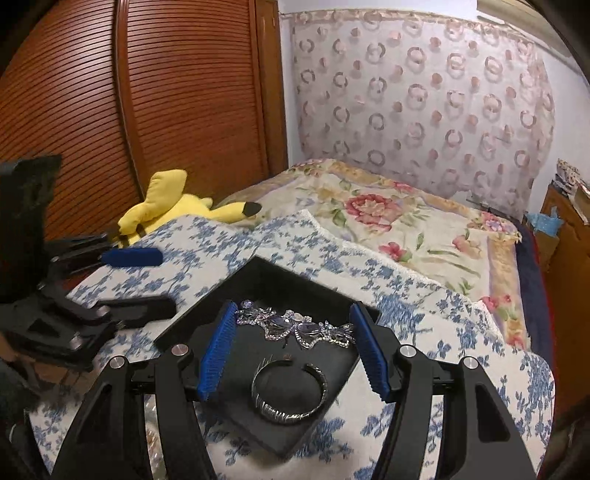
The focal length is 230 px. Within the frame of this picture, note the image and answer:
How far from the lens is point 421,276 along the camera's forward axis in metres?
0.603

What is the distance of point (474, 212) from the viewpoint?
2.895 ft

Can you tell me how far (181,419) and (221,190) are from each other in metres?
1.118

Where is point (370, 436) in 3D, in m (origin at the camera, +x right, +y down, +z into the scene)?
(0.059, 0.146, 0.124)

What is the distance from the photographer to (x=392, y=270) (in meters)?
0.627

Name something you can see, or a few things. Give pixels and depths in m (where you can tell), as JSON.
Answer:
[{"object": "silver cuff bangle", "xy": [290, 391]}, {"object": "jewelled silver hairpin", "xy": [295, 326], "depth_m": 0.116}, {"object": "wooden wardrobe", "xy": [148, 92], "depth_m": 0.551}, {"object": "black open box", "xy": [295, 433], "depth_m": 0.129}, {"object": "blue-flowered cloth", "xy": [423, 294], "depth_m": 0.522}]

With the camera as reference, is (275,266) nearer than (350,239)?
Yes

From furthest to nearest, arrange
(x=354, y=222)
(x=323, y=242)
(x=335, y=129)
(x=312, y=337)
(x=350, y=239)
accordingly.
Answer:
1. (x=335, y=129)
2. (x=354, y=222)
3. (x=350, y=239)
4. (x=323, y=242)
5. (x=312, y=337)

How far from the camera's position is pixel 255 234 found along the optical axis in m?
0.657

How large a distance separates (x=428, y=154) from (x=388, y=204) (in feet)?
3.221

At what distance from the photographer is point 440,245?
73.1 centimetres

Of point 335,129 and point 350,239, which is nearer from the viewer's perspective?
point 350,239

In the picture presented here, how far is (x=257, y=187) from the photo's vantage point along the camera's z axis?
1060mm

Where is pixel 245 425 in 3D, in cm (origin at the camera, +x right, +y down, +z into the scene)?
(-3.8, 13.8, 13.6)

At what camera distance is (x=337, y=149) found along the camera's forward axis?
1.923m

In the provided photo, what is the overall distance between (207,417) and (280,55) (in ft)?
7.664

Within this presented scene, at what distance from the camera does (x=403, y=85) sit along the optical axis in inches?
49.44

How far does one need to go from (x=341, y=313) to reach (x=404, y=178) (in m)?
1.898
